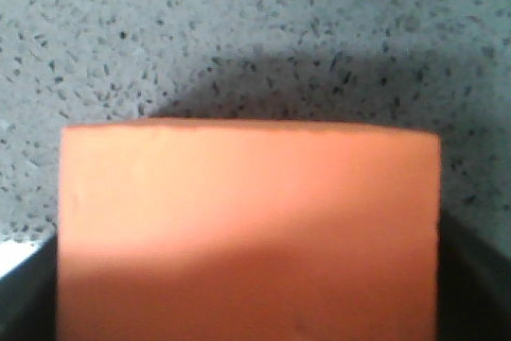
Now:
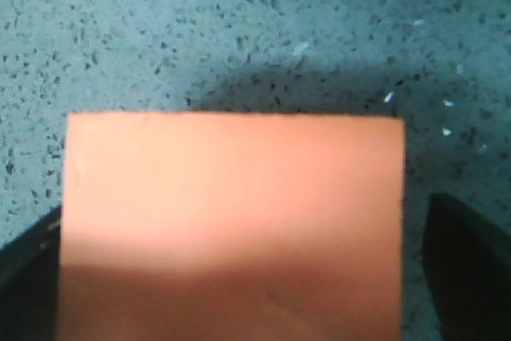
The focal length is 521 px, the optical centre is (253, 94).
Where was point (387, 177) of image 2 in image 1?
moved
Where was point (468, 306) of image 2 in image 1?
on the gripper
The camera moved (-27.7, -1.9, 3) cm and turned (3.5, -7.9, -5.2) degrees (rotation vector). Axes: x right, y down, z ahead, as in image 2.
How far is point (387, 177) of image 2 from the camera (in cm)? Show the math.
Same point in image 1: it moved, so can't triangulate
Depth: about 8.6 cm
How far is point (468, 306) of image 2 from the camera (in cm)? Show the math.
Same point in image 1: it moves with the camera, so can't triangulate
Depth: about 9.6 cm
